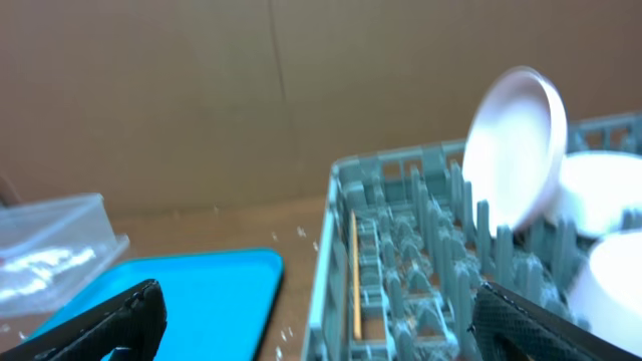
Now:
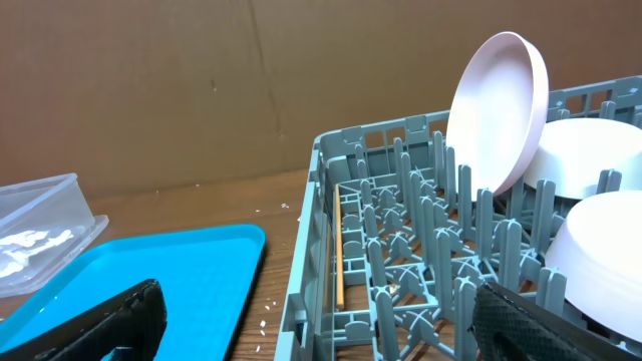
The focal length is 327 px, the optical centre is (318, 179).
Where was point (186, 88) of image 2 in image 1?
[210, 116]
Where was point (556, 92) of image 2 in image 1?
[574, 130]
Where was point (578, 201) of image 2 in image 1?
[600, 241]
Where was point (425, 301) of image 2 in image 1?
[444, 338]
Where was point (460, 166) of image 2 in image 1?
[479, 203]
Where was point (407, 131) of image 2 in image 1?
[424, 164]
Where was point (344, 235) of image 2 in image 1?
[361, 265]
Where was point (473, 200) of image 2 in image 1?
[493, 236]
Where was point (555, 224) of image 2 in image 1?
[577, 263]
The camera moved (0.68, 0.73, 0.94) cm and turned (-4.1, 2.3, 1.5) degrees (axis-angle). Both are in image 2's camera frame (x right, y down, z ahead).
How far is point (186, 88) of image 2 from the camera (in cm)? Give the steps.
In image 1: (210, 116)
Lens distortion: small
Corrected for the turn = (210, 116) rotated by (4.1, -2.3, -1.5) degrees = (191, 93)
Shift in x = 191 − 186 = 5 px, too small to triangulate
Depth by eye ≈ 59.9 cm
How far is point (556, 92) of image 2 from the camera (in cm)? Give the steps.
In image 1: (574, 130)
Lens distortion: small
Corrected for the turn = (574, 130) rotated by (4.1, -2.3, -1.5) degrees = (555, 101)
Shift in y = 101 − 92 = 9 px, too small to triangulate
Depth by eye ≈ 45.0 cm
